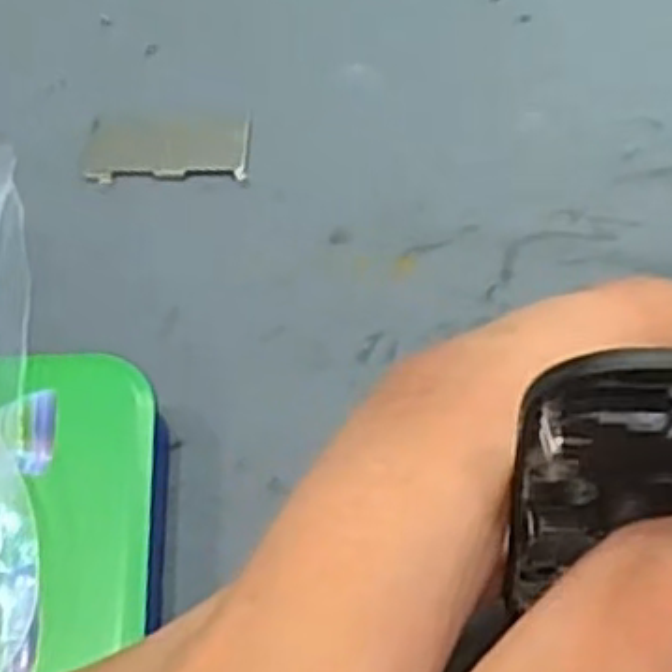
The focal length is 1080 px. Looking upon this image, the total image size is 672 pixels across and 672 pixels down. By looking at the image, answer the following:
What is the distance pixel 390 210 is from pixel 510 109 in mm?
30

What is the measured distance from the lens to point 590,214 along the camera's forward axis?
0.184 meters

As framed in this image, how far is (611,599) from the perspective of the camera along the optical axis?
0.270ft

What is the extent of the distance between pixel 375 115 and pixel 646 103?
0.049 meters

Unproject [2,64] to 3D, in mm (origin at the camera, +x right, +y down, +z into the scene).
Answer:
(-62, -51, 213)

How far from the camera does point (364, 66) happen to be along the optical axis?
20.4 cm

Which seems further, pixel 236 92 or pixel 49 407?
pixel 236 92

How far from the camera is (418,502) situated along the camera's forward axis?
99 mm

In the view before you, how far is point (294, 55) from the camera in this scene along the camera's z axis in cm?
20.8

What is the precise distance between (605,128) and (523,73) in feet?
0.063

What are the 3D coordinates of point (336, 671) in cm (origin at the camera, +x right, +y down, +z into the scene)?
(0.0, 2.8, 9.1)

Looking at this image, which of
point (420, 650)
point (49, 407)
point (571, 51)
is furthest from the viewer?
point (571, 51)

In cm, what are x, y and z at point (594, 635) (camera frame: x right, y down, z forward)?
(2.0, 2.3, 8.1)

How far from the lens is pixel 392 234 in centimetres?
18.6

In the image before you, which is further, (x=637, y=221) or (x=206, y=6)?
(x=206, y=6)

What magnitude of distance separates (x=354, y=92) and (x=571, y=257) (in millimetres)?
52

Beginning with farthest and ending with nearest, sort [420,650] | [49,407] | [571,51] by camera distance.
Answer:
[571,51], [49,407], [420,650]

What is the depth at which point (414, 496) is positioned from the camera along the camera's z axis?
99mm

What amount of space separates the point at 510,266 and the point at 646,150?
0.034 m

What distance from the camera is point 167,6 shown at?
217 mm

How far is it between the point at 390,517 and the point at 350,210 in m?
0.099

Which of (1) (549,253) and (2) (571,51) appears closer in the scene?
(1) (549,253)

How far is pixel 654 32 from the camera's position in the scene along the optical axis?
20.3 centimetres
